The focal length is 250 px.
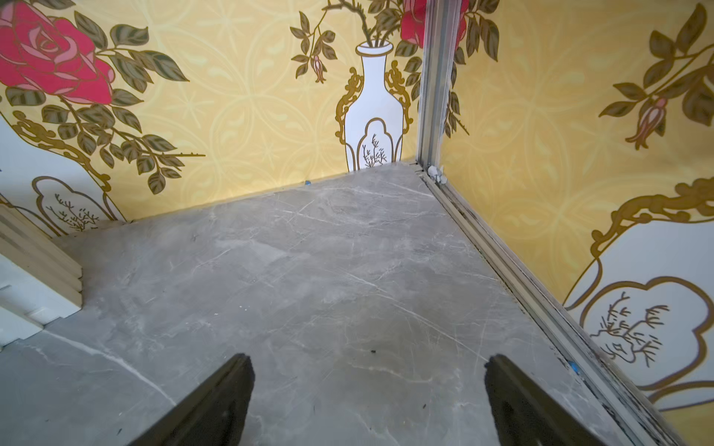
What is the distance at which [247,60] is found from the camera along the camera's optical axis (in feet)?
1.284

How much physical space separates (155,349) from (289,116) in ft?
1.222

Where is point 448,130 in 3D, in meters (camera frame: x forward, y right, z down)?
(0.508, 0.172, -0.175)

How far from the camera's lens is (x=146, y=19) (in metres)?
0.334

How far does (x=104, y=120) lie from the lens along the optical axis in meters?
0.379

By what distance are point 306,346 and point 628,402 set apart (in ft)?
1.102

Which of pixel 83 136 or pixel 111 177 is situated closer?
pixel 83 136

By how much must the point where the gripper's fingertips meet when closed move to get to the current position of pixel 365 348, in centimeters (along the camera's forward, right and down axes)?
(17.7, 0.2, 7.5)

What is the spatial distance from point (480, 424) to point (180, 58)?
558mm

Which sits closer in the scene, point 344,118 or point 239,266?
point 239,266

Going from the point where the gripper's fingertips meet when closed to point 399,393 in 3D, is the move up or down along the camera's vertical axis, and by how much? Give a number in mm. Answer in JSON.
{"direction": "down", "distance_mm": 102}

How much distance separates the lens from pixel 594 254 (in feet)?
0.927

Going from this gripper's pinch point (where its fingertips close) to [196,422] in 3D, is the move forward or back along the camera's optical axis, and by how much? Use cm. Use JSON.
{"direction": "back", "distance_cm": 2.6}

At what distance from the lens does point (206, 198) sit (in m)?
0.490

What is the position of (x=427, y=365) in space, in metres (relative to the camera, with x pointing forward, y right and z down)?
(0.256, 0.065, 0.135)

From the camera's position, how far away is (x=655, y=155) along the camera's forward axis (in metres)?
0.214

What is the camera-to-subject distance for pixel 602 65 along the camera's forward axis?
0.773 ft

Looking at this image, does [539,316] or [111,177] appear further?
[111,177]

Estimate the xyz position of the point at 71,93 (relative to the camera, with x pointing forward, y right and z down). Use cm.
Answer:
(35.3, -41.0, -17.0)

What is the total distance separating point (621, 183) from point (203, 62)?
0.544 metres

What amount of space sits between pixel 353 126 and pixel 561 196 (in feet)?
1.179

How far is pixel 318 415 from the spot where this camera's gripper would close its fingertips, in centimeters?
18.2

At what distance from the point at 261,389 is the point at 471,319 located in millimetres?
233

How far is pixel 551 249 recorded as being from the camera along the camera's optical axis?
33.5cm

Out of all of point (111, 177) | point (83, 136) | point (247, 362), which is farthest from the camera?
point (111, 177)

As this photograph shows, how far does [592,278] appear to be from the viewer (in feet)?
0.950

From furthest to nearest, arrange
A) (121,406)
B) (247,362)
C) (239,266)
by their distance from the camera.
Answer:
1. (239,266)
2. (121,406)
3. (247,362)
